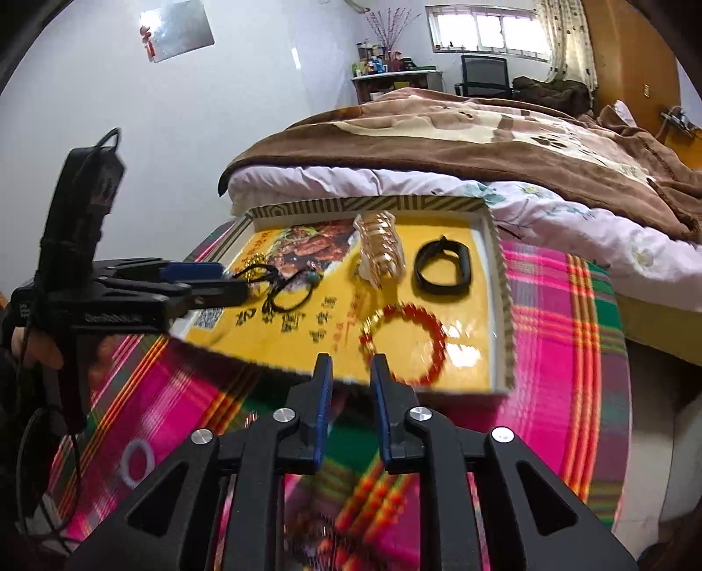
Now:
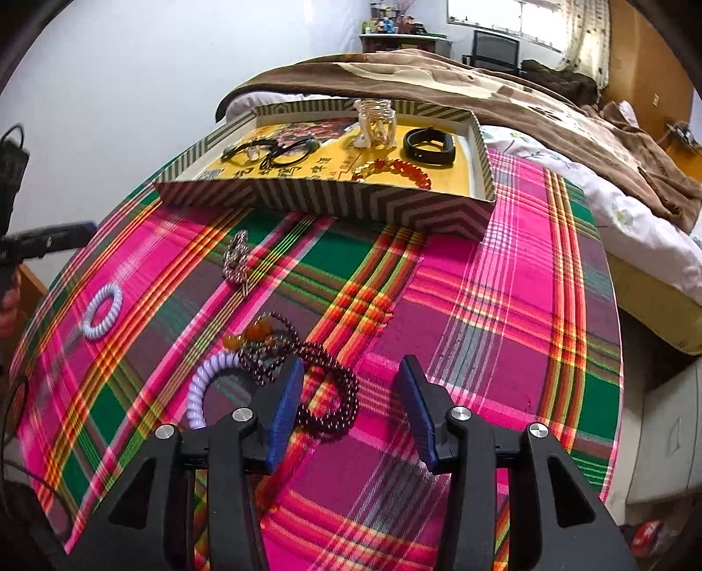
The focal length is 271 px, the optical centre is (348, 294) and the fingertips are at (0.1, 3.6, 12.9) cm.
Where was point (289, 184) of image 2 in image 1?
[296, 376]
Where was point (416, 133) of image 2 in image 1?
[427, 252]
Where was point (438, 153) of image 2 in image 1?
[453, 287]
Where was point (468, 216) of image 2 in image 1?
[486, 401]
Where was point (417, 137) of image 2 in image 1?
[429, 256]
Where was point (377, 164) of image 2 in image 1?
[387, 312]
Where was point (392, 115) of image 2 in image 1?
[397, 243]
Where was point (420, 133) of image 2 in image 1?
[431, 250]
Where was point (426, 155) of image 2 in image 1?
[440, 289]
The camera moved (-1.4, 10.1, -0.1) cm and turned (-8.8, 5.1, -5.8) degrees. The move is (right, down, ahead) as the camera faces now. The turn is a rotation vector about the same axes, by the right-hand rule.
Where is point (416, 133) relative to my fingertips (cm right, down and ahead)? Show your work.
In image 1: (427, 252)
Lens distortion: too large to triangulate
Depth ≈ 24.9 cm
Right of the camera ≈ 7.3 cm
Down from the camera ≈ -17.5 cm
Offset = (right, down, depth) - fingertips = (7.3, -17.5, 24.9) - (0.1, 3.6, 12.9) = (7.2, -21.1, 12.0) cm
Between the fingers? no
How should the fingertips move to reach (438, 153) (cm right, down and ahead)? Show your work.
In image 1: (453, 287)
Lens distortion: too large to triangulate
Depth ≈ 22.3 cm
Right of the camera ≈ 8.6 cm
Down from the camera ≈ -13.5 cm
Offset = (right, down, depth) - fingertips = (8.6, -13.5, 22.3) - (0.1, 3.6, 12.9) = (8.5, -17.1, 9.4) cm
Between the fingers? no
